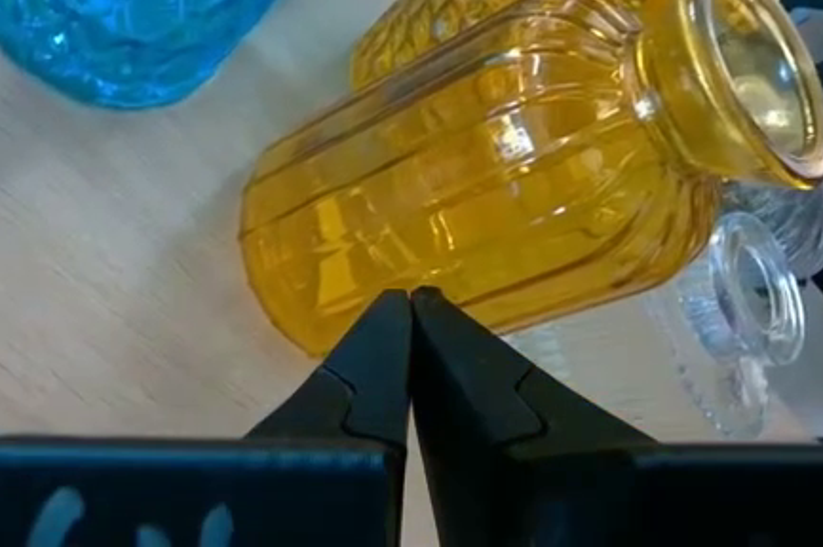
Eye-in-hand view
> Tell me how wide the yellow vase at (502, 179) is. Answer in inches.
2.1 in.
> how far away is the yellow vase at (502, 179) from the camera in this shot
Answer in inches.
4.1 in.
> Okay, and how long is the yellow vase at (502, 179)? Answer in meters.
0.118 m.
